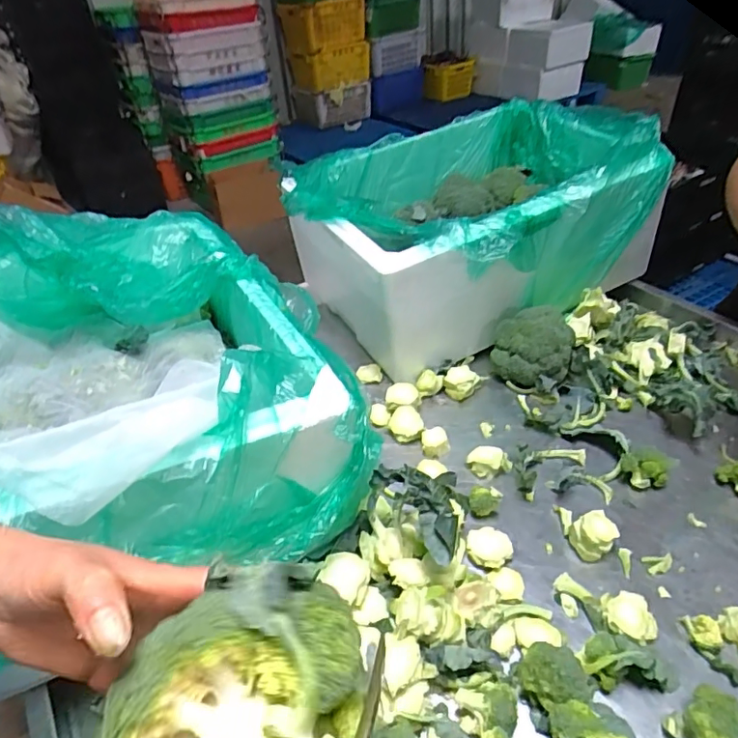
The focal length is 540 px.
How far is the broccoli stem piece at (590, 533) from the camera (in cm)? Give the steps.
Opposite edges: (577, 555), (615, 523)
True size ≈ 5.9 cm
Apparent size = √((615 - 577)² + (555 - 523)²) = 50 px
Distance from the camera = focal length × true size / apparent size = 540 × 5.9 / 50 = 63.7 cm
